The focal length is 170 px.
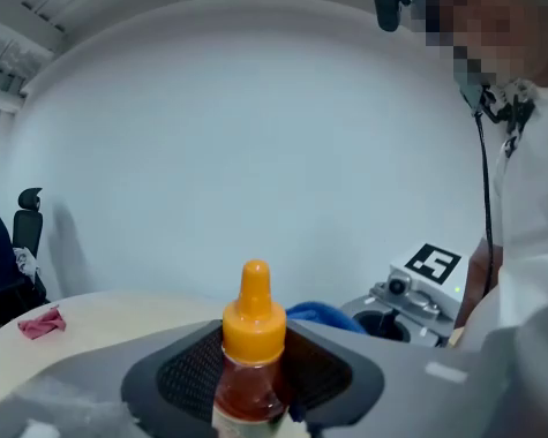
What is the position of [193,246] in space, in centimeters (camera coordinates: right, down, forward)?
(-40.4, 13.6, 80.5)

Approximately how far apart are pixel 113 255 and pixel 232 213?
2.624 feet

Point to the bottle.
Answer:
(248, 376)

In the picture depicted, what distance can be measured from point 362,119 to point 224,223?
0.910m

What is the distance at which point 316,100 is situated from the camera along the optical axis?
2.708 ft

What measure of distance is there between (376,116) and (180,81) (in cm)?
110.7

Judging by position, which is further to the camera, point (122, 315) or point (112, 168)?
point (112, 168)

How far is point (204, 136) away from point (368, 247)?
1.008 m

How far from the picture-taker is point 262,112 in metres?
0.808

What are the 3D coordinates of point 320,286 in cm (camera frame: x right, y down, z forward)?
(24.4, 34.2, 85.9)

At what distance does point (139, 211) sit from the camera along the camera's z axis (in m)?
0.775

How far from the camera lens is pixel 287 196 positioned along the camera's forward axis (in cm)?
83.0

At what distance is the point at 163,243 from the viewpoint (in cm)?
79.1

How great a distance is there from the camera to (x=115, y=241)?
767mm

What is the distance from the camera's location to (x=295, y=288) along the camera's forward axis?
0.850m

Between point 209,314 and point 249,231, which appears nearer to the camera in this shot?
point 209,314

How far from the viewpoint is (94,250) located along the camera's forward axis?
29.71 inches
